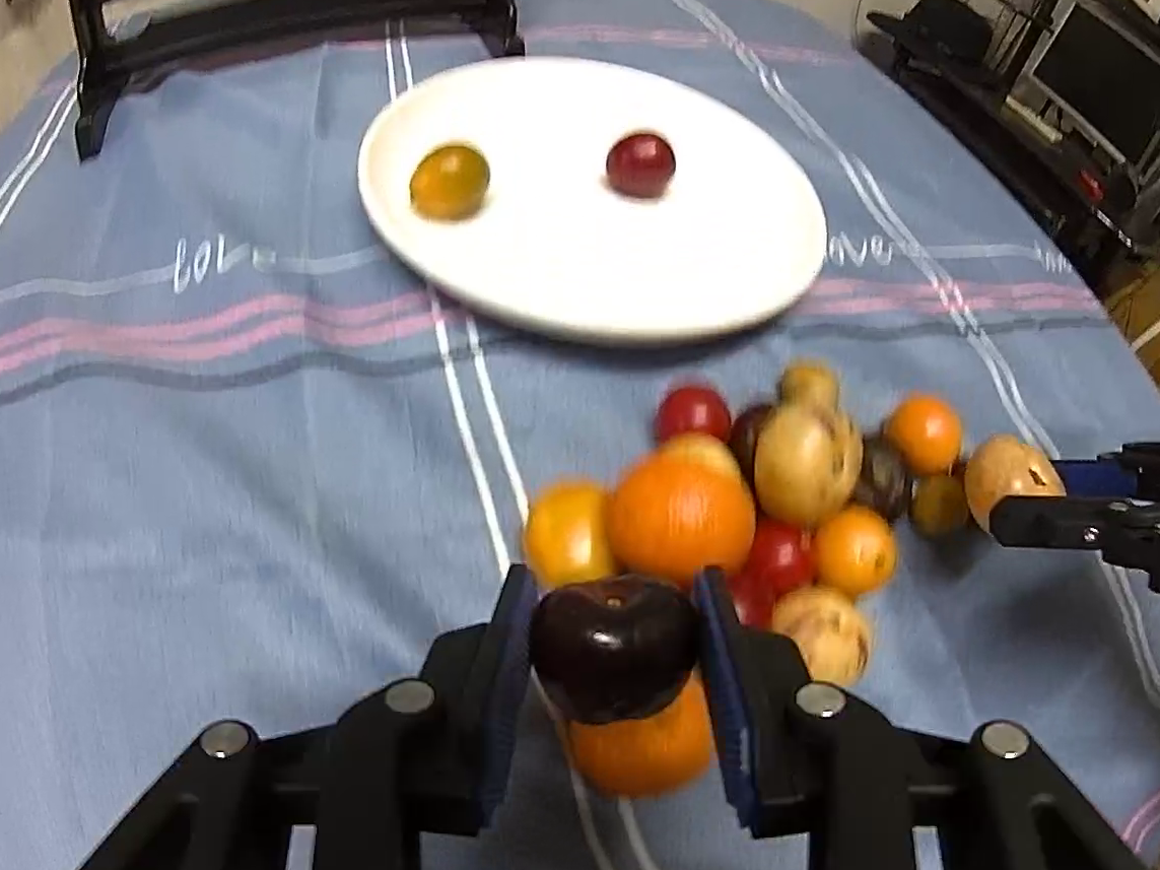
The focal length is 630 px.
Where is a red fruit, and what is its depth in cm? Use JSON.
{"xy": [693, 407], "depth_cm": 24.5}
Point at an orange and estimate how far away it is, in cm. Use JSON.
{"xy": [676, 517], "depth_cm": 17.2}
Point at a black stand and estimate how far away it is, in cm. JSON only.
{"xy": [479, 4], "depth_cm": 42.9}
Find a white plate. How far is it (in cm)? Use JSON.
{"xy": [558, 256], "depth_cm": 30.4}
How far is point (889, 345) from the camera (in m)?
0.325
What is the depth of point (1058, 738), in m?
0.207
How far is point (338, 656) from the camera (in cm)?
18.1
